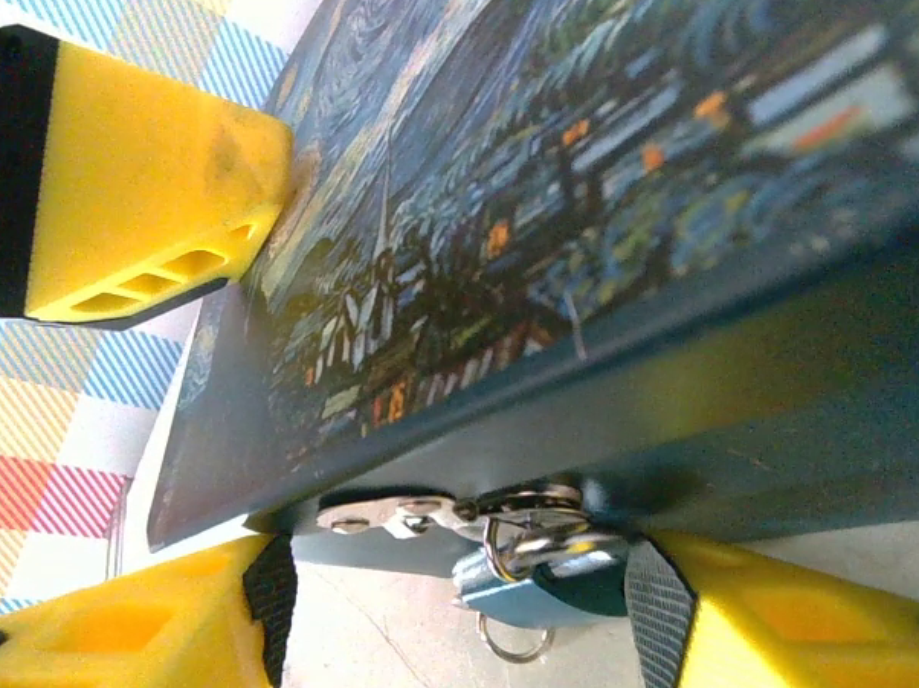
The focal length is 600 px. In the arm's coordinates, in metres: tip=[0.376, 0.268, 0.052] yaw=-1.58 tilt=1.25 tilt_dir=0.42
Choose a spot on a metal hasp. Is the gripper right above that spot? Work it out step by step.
Metal hasp: pixel (383, 513)
Where the gripper would land: (458, 562)
Offset right in the image ≈ 0.009 m (as if seen from straight overhead; perspective puts the point's pixel left of the landing spot)
Offset up in the image ≈ 0.002 m
Image right, in the arm's axes = (cos(yaw), sin(yaw)) = (cos(-1.58), sin(-1.58)) = (-0.009, -1.000)
Image up, in the arm's axes = (-sin(yaw), cos(yaw)) = (1.000, -0.009)
Move = offset right · image right + offset up · image up = 0.009 · (-0.009, -1.000) + 0.002 · (1.000, -0.009) = (0.002, -0.009) m
Target = tip + move = (0.376, 0.268) + (0.002, -0.009) = (0.378, 0.259) m
Distance to move = √(0.002² + (-0.009)²) = 0.009 m
Lined up (within 0.02 m)? 0.009 < 0.02, so yes
